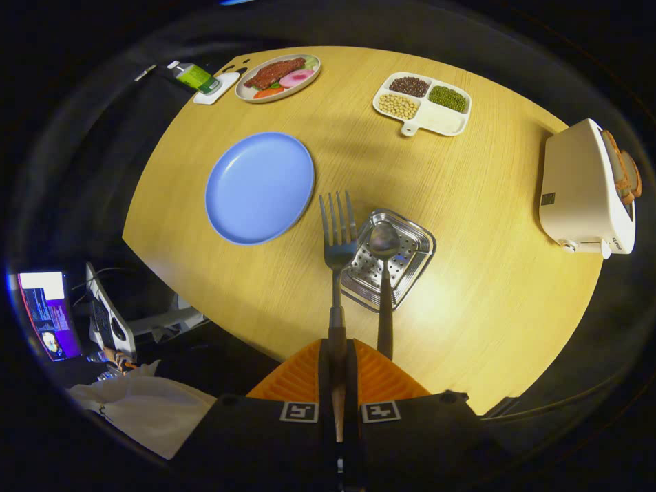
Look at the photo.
Seen from the camera, pixel [370, 126] lies at a depth of 30.8 cm.
Seen from the camera, pixel [286, 261] lies at a depth of 34.2 cm.
Pixel [515, 329] appears at a camera distance of 24.4 cm.
The range from the camera to pixel [400, 407] is 5.7 cm.
Relative to the camera, pixel [304, 389] sits at a depth of 7.8 cm.
